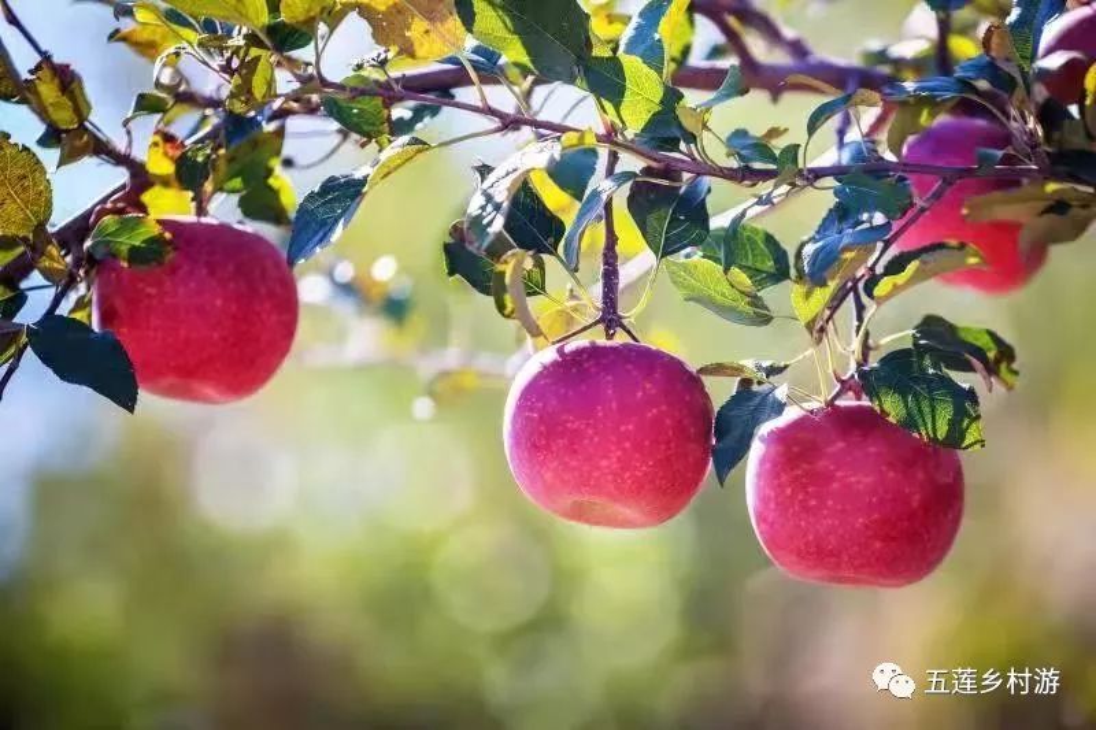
Let's figure out how wide the thin stem at pixel (610, 262) is. Roughly is fine. Answer: Roughly 6 millimeters.
Let's figure out how wide the small apple at pixel (852, 496) is. Roughly is fine. Answer: Roughly 82 millimeters.
How long is the thin stem at pixel (610, 262) at its longest point? Roughly is fine. Answer: Roughly 67 millimeters.
Say the depth of the small apple at pixel (852, 496). Roughly is fine. Answer: Roughly 692 millimeters.
